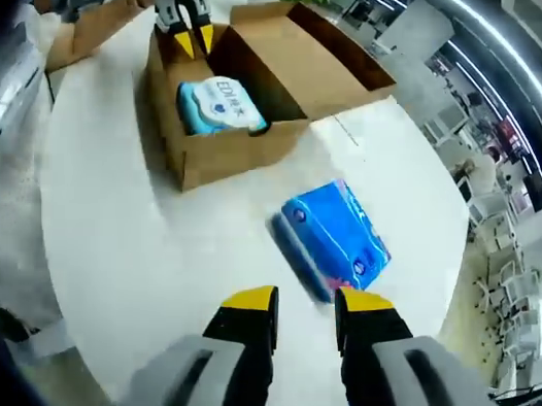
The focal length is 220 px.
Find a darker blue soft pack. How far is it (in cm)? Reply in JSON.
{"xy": [333, 237], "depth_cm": 22.7}
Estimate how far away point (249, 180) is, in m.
0.280
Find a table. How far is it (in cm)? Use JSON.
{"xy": [138, 248], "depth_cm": 16.5}
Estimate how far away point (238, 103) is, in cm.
25.5
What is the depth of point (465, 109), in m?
1.766
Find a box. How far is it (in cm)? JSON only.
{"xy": [225, 149], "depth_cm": 20.8}
